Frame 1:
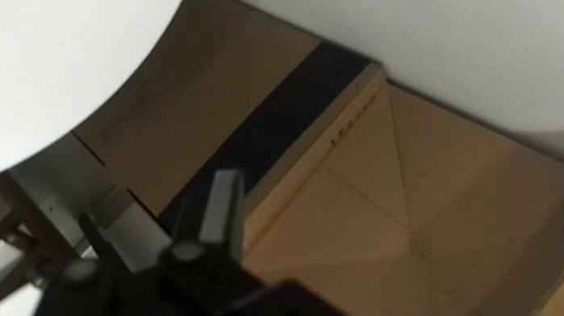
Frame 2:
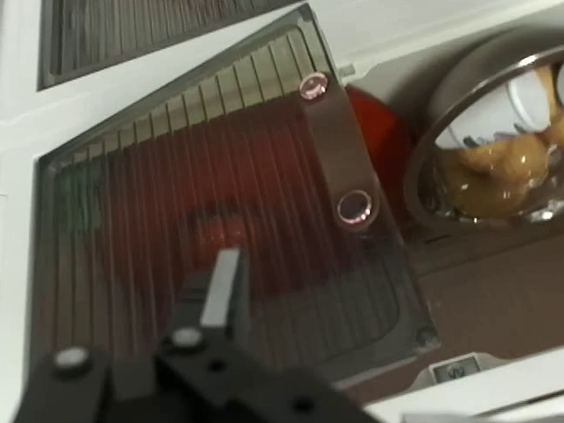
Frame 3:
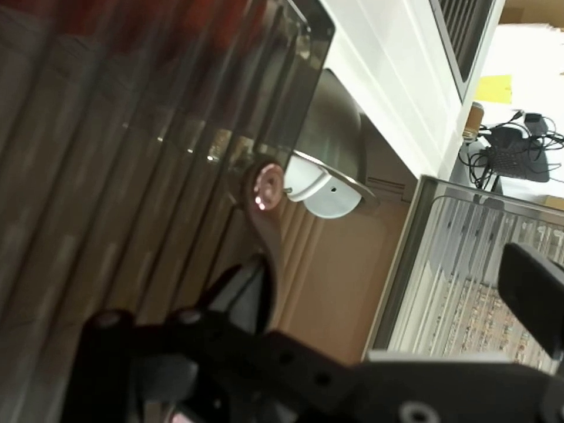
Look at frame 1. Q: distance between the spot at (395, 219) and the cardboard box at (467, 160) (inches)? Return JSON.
{"answer_in": 7.5}
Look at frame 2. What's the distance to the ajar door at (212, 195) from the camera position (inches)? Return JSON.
{"answer_in": 13.1}
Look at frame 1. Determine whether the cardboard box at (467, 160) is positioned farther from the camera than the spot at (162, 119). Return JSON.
{"answer": false}
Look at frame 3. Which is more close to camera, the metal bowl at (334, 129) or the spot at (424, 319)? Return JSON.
{"answer": "metal bowl at (334, 129)"}
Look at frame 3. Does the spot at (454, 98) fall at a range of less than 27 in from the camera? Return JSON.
{"answer": true}
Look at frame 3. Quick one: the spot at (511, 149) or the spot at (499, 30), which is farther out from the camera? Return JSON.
{"answer": "spot at (511, 149)"}
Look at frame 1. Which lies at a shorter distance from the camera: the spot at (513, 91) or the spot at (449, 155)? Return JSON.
{"answer": "spot at (513, 91)"}
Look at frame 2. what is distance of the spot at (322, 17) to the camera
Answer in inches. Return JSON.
{"answer_in": 16.3}
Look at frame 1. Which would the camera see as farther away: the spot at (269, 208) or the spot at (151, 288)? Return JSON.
{"answer": "spot at (269, 208)"}
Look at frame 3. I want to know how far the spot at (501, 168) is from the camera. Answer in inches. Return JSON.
{"answer_in": 86.7}
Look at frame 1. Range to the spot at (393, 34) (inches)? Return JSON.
{"answer_in": 43.3}
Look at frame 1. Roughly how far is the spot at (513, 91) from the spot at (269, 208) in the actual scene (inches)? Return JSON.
{"answer_in": 19.8}
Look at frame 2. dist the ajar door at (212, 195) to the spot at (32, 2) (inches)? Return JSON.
{"answer_in": 12.0}
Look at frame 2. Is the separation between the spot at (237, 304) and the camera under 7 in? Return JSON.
{"answer": true}
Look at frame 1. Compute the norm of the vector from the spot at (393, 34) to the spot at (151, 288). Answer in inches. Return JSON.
{"answer_in": 41.2}
